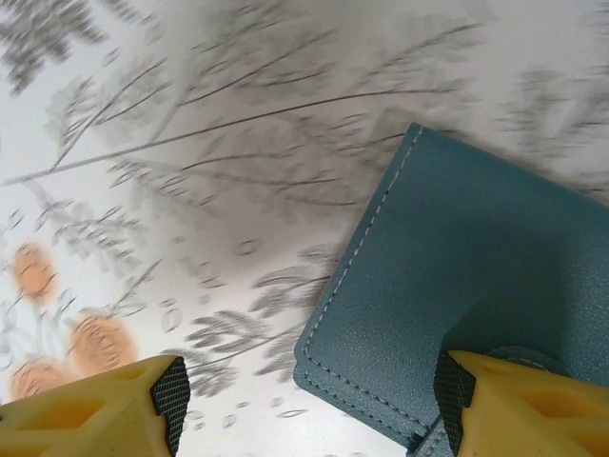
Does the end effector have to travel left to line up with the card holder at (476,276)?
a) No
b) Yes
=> a) No
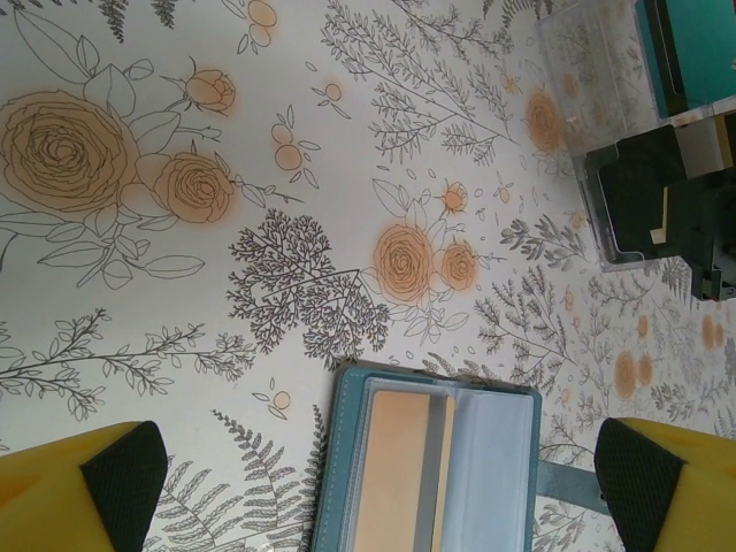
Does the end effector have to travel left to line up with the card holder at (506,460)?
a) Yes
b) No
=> b) No
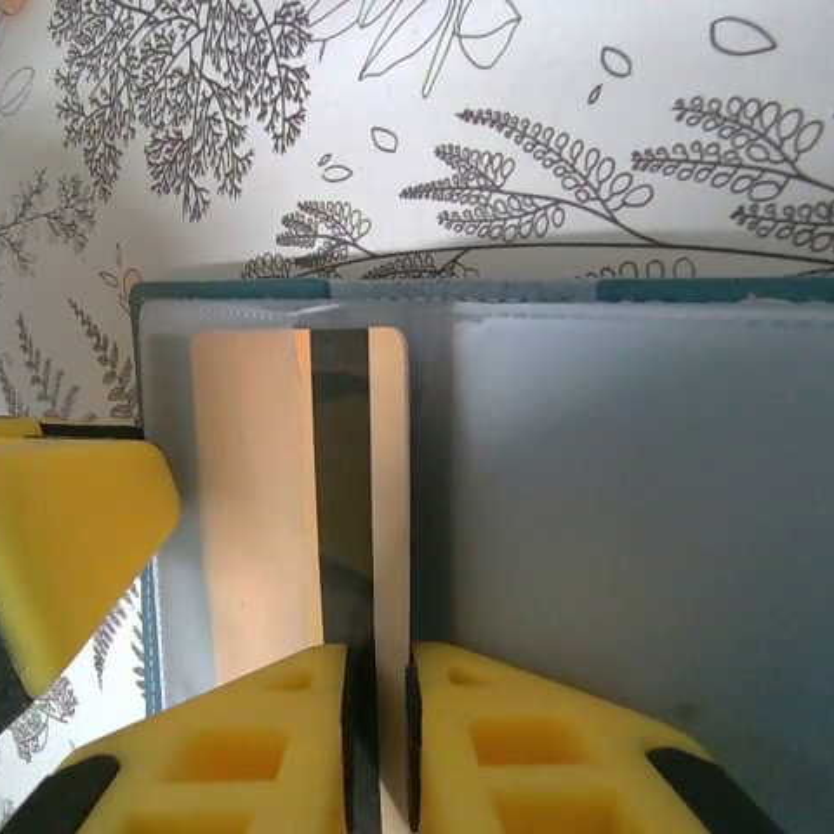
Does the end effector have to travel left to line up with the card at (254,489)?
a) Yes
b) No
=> a) Yes
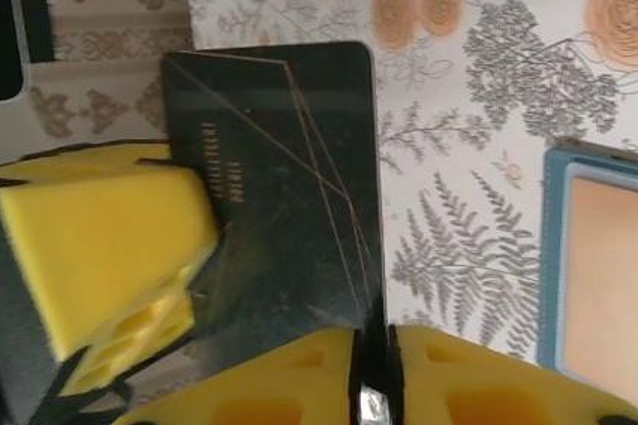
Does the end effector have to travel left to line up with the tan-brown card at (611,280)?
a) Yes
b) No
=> b) No
